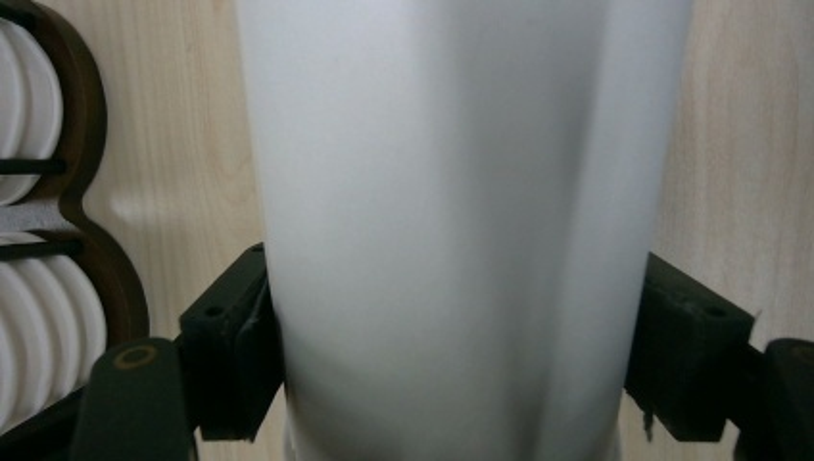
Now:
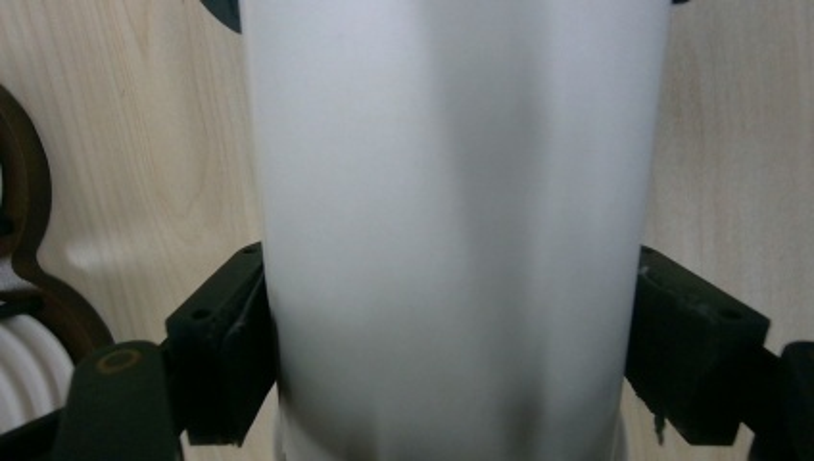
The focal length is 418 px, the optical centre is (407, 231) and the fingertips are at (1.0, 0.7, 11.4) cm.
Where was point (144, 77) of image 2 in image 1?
[213, 34]
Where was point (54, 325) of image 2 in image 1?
[90, 270]
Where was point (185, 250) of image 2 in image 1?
[228, 212]
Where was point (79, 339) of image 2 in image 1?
[112, 286]
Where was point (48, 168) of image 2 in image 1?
[106, 113]
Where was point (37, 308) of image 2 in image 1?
[76, 251]
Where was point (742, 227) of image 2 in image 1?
out of view
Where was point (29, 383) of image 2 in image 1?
[61, 324]
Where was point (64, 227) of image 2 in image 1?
[112, 175]
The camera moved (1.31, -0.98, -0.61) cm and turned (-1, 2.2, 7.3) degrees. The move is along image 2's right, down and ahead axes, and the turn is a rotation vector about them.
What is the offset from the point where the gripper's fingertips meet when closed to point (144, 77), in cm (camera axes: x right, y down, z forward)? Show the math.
Same point in image 1: (213, 34)
Lens distortion: small
With the camera's turn undone = (213, 34) rotated by (1, -2.2, -7.3) degrees = (167, 49)
Parallax in y = 49 - 77 = -28 px
Pixels from centre = 49 - 231 = -182 px
Depth = (focal length * move down - pixels from centre * move ahead) / parallax = (418 * (-0.98) - (-182) * (-0.61)) / (-28) = (-409.64 - 111.02) / (-28) = -520.66 / (-28) = 18.6 cm
Right of the camera = (x - centre x) * depth / focal length = (144 - 407) * 18.6 / 418 = -11.7 cm
Down from the camera = (y - centre y) * depth / focal length = (77 - 231) * 18.6 / 418 = -6.9 cm
Offset = (right, down, depth) - fingertips = (-11.7, -6.9, 18.6) - (1.0, 0.7, 11.4) = (-12.7, -7.6, 7.2) cm
Between the fingers? no
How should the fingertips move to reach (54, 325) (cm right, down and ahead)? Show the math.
Same point in image 1: (90, 270)
Lens distortion: small
With the camera's turn undone = (90, 270) rotated by (1, -2.2, -7.3) degrees = (72, 306)
Parallax in y = 306 - 325 = -19 px
Pixels from centre = 306 - 231 = 75 px
Depth = (focal length * move down - pixels from centre * move ahead) / parallax = (418 * (-0.98) - 75 * (-0.61)) / (-19) = (-409.64 - (-45.75)) / (-19) = -363.89 / (-19) = 19.2 cm
Right of the camera ~ -16.4 cm
Down from the camera ~ 4.4 cm
Offset = (right, down, depth) - fingertips = (-16.4, 4.4, 19.2) - (1.0, 0.7, 11.4) = (-17.4, 3.7, 7.8) cm
Between the fingers? no
